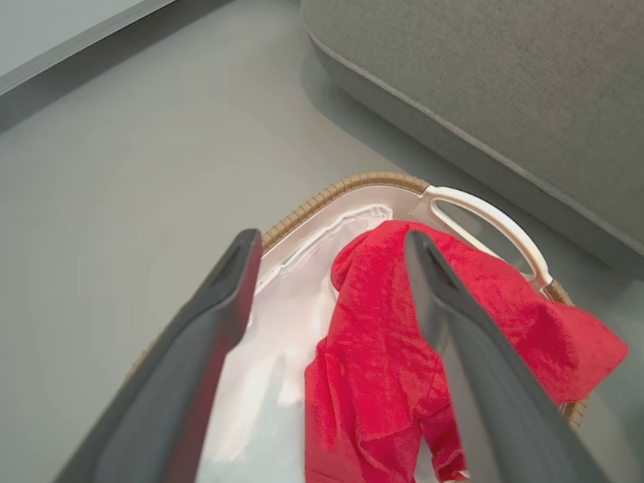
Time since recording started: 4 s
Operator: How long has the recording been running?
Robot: The recording has been running for 4 s.
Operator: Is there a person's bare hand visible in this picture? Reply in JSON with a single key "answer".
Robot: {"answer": "no"}
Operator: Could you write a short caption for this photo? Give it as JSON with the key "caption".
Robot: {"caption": "A gripper reaches over a lined basket holding a red cloth on a grey floor."}
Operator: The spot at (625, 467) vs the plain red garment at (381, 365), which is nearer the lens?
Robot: the plain red garment at (381, 365)
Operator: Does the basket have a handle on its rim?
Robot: Yes, there is a white handle on the basket's rim.
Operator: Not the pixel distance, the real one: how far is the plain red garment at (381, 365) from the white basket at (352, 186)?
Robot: 145 mm
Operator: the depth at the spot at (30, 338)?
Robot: 359 mm
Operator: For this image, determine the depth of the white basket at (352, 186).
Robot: 285 mm
